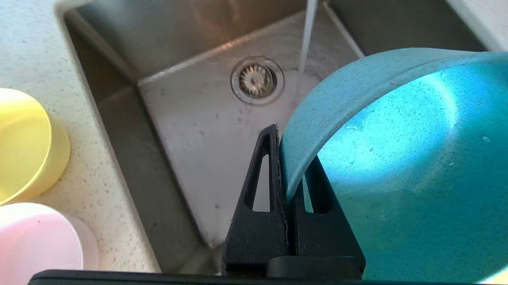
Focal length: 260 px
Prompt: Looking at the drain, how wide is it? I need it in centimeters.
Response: 12.2 centimeters

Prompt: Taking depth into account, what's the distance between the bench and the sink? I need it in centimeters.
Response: 29.8 centimeters

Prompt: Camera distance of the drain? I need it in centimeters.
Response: 58.5 centimeters

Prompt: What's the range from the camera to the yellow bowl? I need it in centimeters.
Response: 28.9 centimeters

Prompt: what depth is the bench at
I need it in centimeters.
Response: 28.3 centimeters

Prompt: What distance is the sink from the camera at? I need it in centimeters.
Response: 55.3 centimeters

